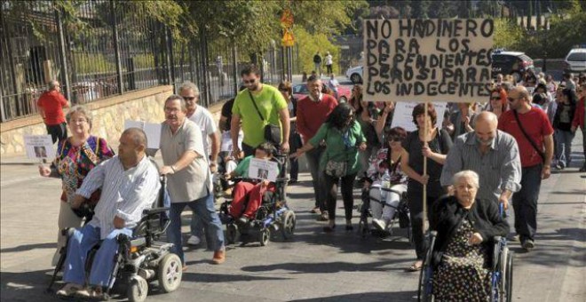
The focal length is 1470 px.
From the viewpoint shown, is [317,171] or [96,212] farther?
[317,171]

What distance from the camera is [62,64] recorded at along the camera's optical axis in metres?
34.0

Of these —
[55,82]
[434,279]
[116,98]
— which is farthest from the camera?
[116,98]

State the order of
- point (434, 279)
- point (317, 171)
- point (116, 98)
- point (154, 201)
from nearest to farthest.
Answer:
point (434, 279)
point (154, 201)
point (317, 171)
point (116, 98)

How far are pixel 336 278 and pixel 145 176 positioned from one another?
2635 millimetres

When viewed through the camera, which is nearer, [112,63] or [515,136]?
[515,136]

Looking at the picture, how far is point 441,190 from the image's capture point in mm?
14617

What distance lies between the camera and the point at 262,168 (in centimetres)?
1666

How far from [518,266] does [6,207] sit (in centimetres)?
945

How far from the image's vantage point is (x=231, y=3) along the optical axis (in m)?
43.4

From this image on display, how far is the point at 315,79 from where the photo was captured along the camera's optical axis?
1942 centimetres

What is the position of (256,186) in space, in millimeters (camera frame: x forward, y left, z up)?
(16719, 418, -408)

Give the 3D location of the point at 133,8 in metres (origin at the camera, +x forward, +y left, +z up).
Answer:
(39.22, 4.24, 3.79)

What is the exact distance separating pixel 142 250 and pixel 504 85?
8981mm

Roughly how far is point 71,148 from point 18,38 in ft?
62.9

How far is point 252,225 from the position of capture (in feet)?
54.1

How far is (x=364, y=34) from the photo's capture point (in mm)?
13984

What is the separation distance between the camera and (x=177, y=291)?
45.0 feet

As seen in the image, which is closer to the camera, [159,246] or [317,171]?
[159,246]

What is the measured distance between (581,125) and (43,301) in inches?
610

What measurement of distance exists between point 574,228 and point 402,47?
520 centimetres

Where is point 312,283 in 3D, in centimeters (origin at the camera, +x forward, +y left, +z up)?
(1417, -19, -128)

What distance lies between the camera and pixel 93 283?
12141 millimetres
